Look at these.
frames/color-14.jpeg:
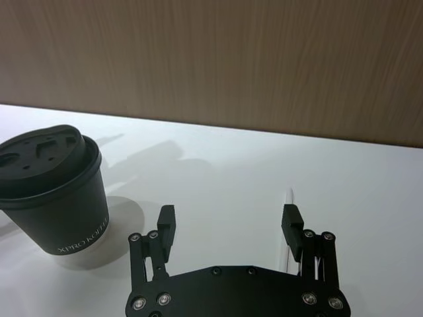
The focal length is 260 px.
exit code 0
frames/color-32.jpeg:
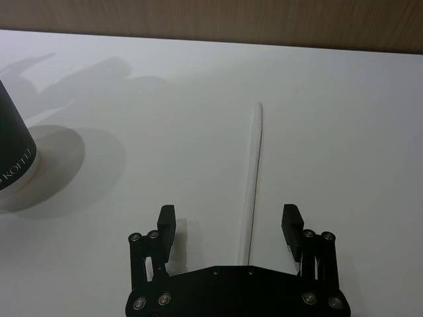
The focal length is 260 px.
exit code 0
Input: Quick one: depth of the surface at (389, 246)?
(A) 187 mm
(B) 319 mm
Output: (A)
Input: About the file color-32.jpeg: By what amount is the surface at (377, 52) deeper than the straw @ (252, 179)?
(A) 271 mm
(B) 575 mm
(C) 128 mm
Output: (C)
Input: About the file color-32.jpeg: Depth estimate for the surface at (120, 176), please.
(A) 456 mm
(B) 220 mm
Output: (B)
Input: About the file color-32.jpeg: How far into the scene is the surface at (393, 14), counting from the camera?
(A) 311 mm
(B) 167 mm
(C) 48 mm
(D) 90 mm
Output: (A)
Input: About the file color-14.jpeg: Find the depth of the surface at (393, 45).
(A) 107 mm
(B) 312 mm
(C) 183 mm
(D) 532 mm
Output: (B)
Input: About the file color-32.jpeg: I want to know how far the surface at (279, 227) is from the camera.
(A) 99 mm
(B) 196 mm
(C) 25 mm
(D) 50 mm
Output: (B)
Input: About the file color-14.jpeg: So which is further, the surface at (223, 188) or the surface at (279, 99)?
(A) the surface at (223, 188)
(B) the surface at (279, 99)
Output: (B)
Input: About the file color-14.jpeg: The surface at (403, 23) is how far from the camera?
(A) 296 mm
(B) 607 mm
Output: (A)
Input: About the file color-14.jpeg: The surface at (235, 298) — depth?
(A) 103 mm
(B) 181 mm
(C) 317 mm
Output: (A)
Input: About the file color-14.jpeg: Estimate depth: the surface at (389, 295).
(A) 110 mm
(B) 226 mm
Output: (B)
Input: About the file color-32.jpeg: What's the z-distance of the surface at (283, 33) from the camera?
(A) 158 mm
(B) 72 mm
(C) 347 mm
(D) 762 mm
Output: (C)
